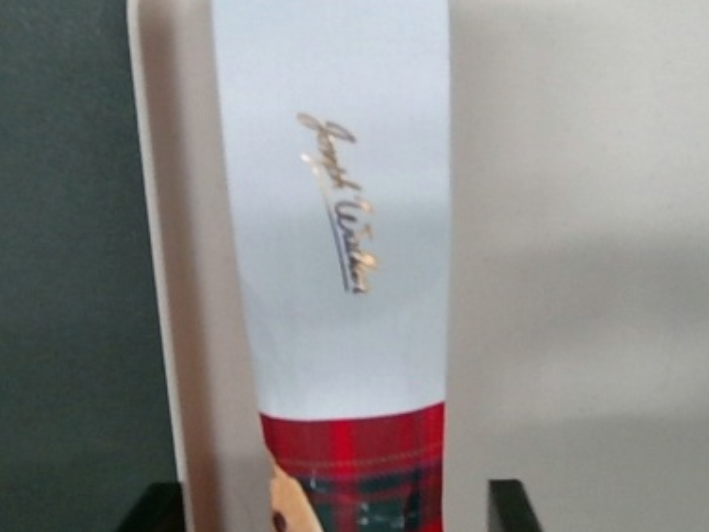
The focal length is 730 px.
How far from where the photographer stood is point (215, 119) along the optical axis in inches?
7.98

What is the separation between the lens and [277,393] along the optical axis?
0.14 metres

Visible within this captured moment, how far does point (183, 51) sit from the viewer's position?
0.20m

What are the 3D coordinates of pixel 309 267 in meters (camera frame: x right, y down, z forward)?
(-0.008, 0.000, 0.132)

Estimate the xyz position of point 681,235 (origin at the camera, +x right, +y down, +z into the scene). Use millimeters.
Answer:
(98, -9, 214)

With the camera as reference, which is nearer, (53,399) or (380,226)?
(380,226)

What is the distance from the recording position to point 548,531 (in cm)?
23.0

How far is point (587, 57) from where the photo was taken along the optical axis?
0.20m

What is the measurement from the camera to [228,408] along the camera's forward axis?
0.708ft

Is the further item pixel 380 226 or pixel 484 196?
pixel 484 196

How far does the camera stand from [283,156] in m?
0.13

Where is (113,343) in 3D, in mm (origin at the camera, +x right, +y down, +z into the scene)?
(-70, 23, 216)

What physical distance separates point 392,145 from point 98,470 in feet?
0.50

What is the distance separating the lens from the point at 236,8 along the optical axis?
122mm

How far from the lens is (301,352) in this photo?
135 mm

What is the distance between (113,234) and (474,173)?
105 millimetres

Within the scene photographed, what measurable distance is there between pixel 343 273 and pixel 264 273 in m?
0.01

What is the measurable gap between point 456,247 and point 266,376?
0.09 m
